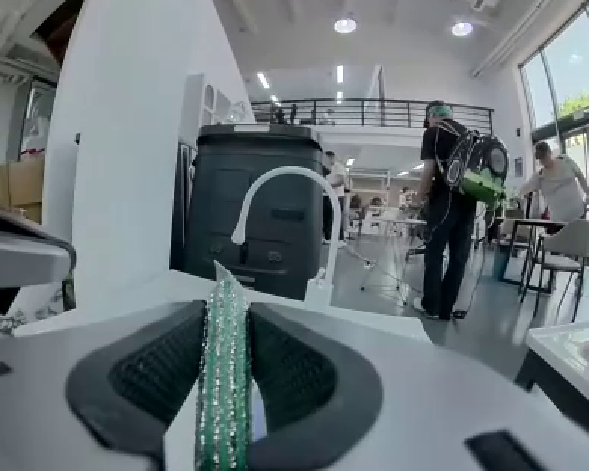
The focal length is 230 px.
Prompt: Compare point 385,26 with point 49,215: which one is closer to the camera?
Response: point 49,215

Prompt: Let me know the depth of point 56,207. Give it in mm.
Response: 631

Prompt: How far from the camera would you say point 56,62 is, in mm?
Response: 1196

Prompt: Which object lies further away from the lens, point 67,293 or point 307,64?
Response: point 307,64

Prompt: Please report the distance between the lens and point 139,230. Give it in mm.
Response: 561

